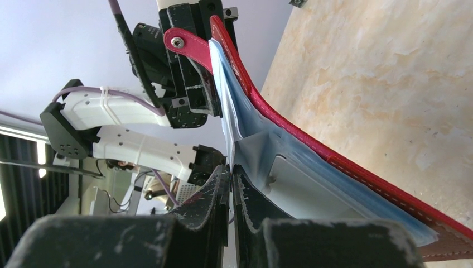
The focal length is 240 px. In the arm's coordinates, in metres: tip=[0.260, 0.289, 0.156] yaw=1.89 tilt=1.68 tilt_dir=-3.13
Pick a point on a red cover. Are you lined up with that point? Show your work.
Red cover: pixel (452, 248)
Spot straight below the gripper: (415, 220)
Gap right in the picture ≈ 0.036 m
Gap up in the picture ≈ -0.057 m
Picture right, in the arm's axes = (cos(yaw), sin(yaw)) = (cos(1.89), sin(1.89)) = (-0.314, 0.949)
Picture up, in the arm's axes = (-sin(yaw), cos(yaw)) = (-0.949, -0.314)
Move = gap right · picture right + gap up · picture up = 0.036 · (-0.314, 0.949) + (-0.057) · (-0.949, -0.314) = (0.043, 0.052) m
New position = tip + move = (0.260, 0.289) + (0.043, 0.052) = (0.303, 0.341) m
Length of the move = √(0.043² + 0.052²) = 0.067 m
Lined up (within 0.02 m)? 0.067 ≥ 0.02, so no
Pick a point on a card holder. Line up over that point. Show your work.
Card holder: pixel (255, 142)
Spot straight below the gripper: (415, 220)
Gap right in the picture ≈ 0.025 m, after correcting for the viewing angle (in raw pixels, the point is left of the landing spot)
Gap up in the picture ≈ -0.003 m
Picture right, in the arm's axes = (cos(yaw), sin(yaw)) = (cos(1.89), sin(1.89)) = (-0.314, 0.949)
Picture up, in the arm's axes = (-sin(yaw), cos(yaw)) = (-0.949, -0.314)
Move = gap right · picture right + gap up · picture up = 0.025 · (-0.314, 0.949) + (-0.003) · (-0.949, -0.314) = (-0.005, 0.025) m
New position = tip + move = (0.260, 0.289) + (-0.005, 0.025) = (0.255, 0.314) m
Length of the move = √((-0.005)² + 0.025²) = 0.025 m
Lined up to begin with (within 0.02 m)? 0.025 ≥ 0.02, so no
